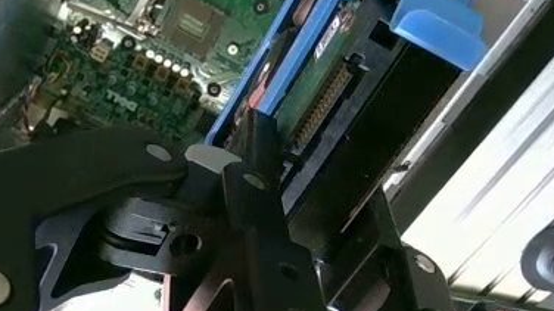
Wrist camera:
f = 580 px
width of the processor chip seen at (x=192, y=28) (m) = 0.041
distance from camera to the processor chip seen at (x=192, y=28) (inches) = 17.4
